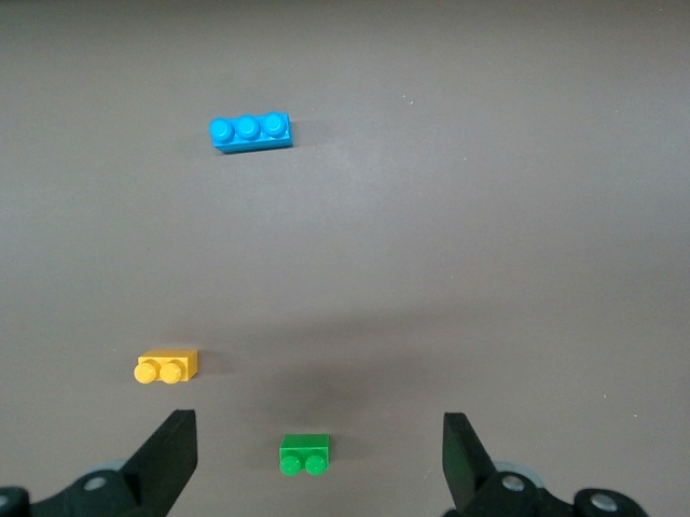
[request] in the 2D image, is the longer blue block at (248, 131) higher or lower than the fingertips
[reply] Higher.
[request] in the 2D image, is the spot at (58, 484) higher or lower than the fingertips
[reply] Lower.
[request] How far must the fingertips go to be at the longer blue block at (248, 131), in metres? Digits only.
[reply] 0.408
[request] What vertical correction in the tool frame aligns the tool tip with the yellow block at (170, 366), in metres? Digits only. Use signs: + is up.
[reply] -0.095
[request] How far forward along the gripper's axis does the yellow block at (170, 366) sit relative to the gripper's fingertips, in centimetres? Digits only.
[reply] 33.9
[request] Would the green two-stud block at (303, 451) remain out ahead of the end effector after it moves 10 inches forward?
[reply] Yes.
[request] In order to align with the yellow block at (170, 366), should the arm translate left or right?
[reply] left
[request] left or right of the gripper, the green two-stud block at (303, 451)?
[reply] left
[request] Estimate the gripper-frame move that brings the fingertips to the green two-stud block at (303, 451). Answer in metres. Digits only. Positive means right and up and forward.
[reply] (-0.048, -0.212, 0.353)
